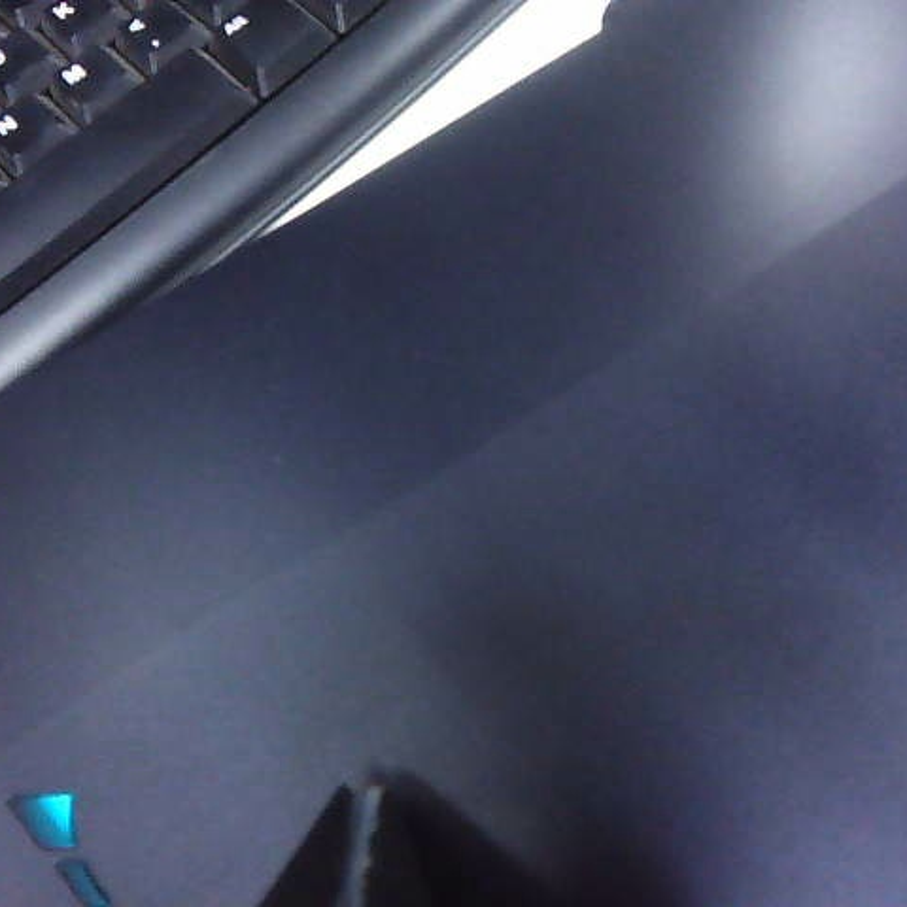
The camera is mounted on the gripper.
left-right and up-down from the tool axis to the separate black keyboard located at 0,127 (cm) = left 8.9 / up 5.1
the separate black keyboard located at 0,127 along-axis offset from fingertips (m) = 0.133
